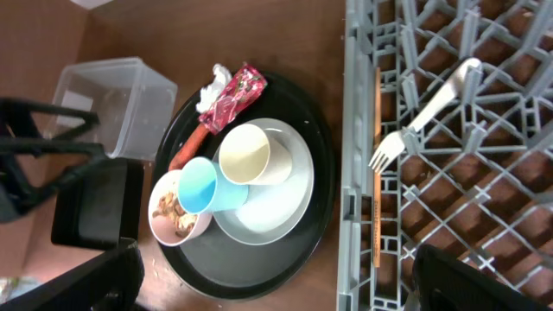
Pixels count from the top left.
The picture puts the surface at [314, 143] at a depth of 39.7cm.
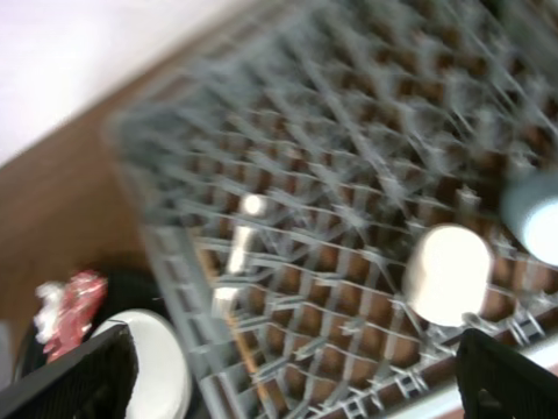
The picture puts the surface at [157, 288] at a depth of 54.4cm.
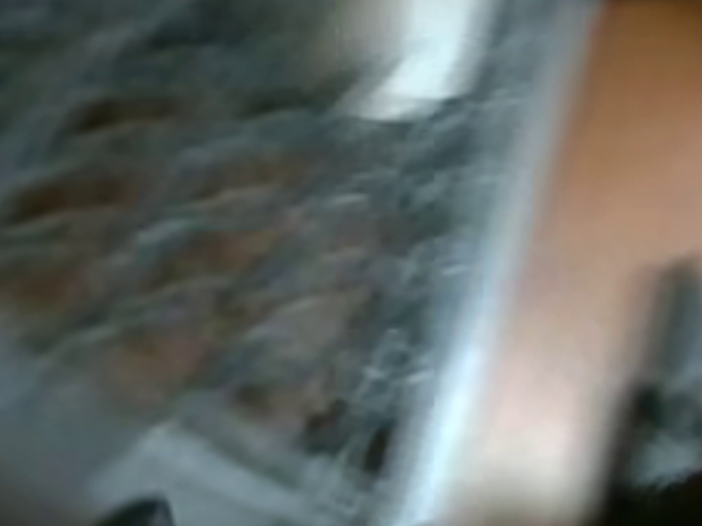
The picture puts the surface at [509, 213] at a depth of 56.0cm.
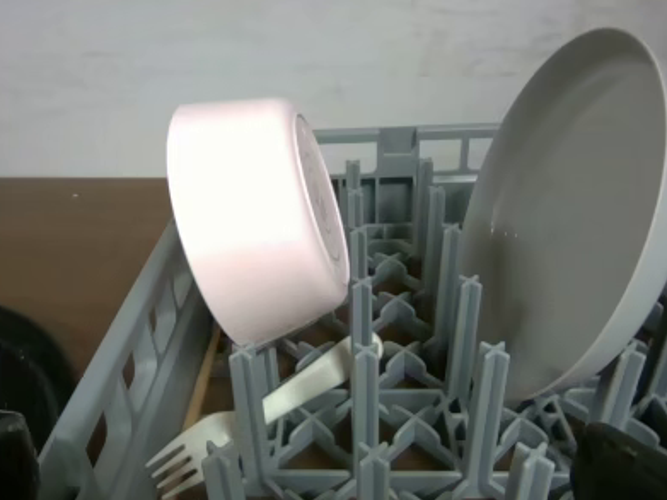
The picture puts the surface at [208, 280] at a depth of 21.3cm.
